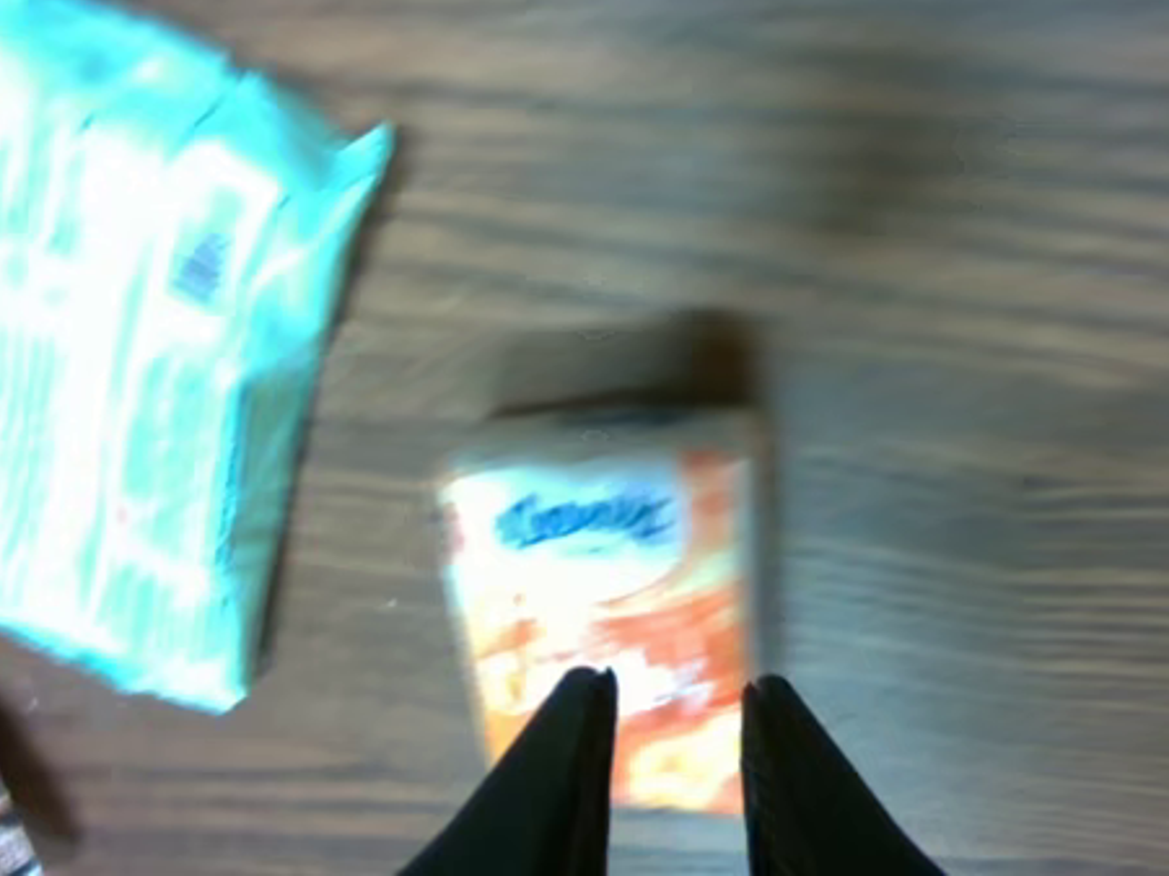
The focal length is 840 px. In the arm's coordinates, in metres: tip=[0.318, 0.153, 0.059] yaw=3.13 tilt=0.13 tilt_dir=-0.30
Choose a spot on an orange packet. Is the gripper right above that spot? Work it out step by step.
Orange packet: at (592, 501)
Where the gripper would land: (719, 527)
Gap right in the image ~ -0.020 m
Gap up in the image ~ 0.005 m
Image right, in the arm's axes = (cos(yaw), sin(yaw)) = (cos(3.13), sin(3.13)) = (-1.000, 0.012)
Image up, in the arm's axes = (-sin(yaw), cos(yaw)) = (-0.012, -1.000)
Move = gap right * image right + gap up * image up = -0.020 * (-1.000, 0.012) + 0.005 * (-0.012, -1.000) = (0.020, -0.005) m
Goal = tip + move = (0.318, 0.153) + (0.020, -0.005) = (0.338, 0.148) m
Length of the move = sqrt(0.020**2 + (-0.005)**2) = 0.021 m
Lined up (within 0.02 m)? 0.021 >= 0.02, so no
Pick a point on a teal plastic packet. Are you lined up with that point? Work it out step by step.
Teal plastic packet: at (130, 193)
Where the gripper would land: (719, 527)
Gap right in the image ~ -0.096 m
Gap up in the image ~ 0.049 m
Image right, in the arm's axes = (cos(yaw), sin(yaw)) = (cos(3.13), sin(3.13)) = (-1.000, 0.012)
Image up, in the arm's axes = (-sin(yaw), cos(yaw)) = (-0.012, -1.000)
Move = gap right * image right + gap up * image up = -0.096 * (-1.000, 0.012) + 0.049 * (-0.012, -1.000) = (0.095, -0.050) m
Goal = tip + move = (0.318, 0.153) + (0.095, -0.050) = (0.413, 0.103) m
Length of the move = sqrt(0.095**2 + (-0.050)**2) = 0.107 m
Lined up (within 0.02 m)? 0.107 >= 0.02, so no
